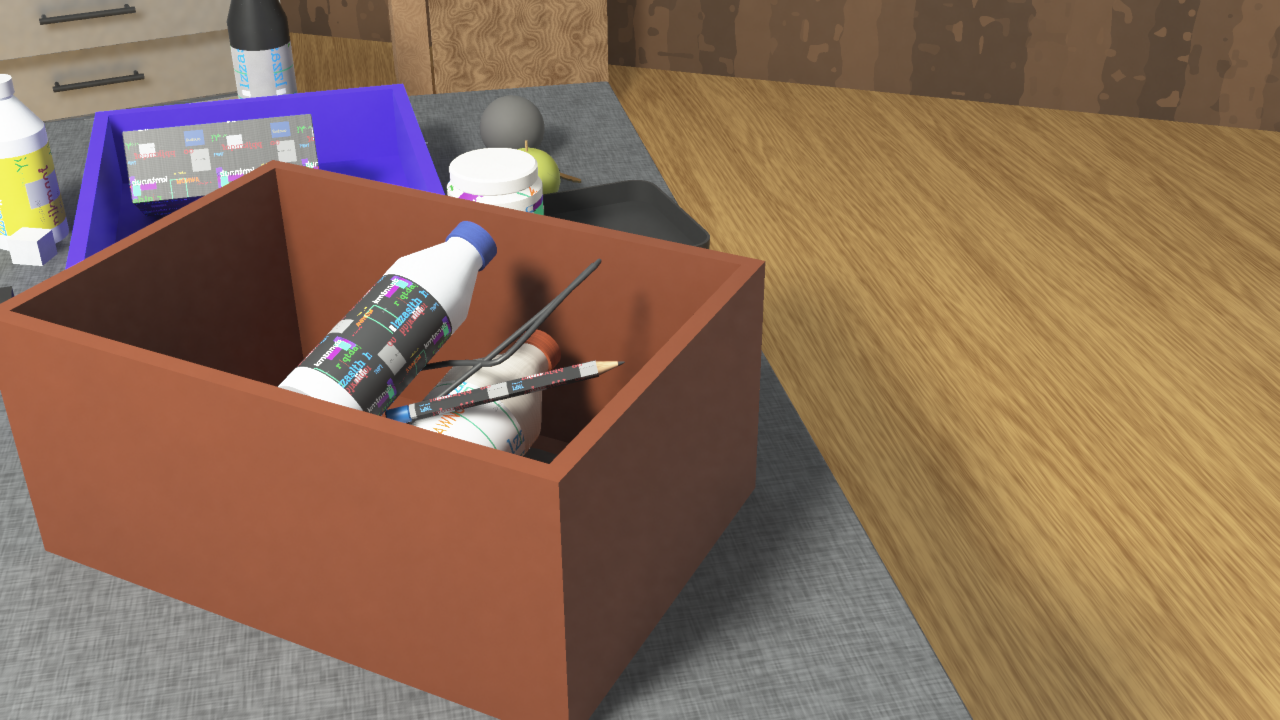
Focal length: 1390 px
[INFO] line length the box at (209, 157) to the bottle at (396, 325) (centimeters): 53
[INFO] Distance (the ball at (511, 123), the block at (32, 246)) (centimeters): 46
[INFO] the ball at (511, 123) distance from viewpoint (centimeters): 139
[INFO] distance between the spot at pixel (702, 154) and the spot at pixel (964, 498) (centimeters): 152
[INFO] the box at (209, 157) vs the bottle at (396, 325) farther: box
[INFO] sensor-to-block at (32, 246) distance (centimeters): 122
